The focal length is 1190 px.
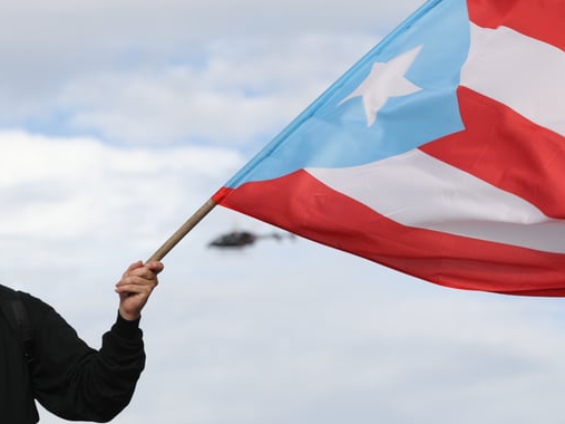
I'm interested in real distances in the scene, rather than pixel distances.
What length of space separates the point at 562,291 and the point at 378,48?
238 centimetres

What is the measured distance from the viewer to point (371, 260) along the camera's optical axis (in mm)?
9124

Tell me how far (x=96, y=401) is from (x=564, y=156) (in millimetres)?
4180

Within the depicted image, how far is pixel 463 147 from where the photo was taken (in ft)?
30.0

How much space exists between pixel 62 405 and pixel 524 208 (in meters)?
3.94

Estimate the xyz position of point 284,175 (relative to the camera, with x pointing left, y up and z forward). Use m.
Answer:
(-0.02, 0.27, 9.01)

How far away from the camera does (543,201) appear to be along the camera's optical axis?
890 cm

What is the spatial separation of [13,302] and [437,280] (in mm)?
3565

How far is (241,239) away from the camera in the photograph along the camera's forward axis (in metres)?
8.90

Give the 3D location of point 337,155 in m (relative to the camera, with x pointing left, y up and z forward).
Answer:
(-0.42, 0.43, 9.15)

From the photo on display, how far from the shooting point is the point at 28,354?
6797 mm

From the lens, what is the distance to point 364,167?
30.0 ft

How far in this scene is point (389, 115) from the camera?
930 cm

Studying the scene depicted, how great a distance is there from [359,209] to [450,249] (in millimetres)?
769

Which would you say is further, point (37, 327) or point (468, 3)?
point (468, 3)

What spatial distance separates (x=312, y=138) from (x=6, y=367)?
3.42 meters

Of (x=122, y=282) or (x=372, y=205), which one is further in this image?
(x=372, y=205)

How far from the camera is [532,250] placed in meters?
9.07

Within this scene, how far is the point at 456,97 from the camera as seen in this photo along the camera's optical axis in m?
9.28

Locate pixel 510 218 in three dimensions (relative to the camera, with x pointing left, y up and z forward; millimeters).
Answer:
(-1725, -46, 8960)
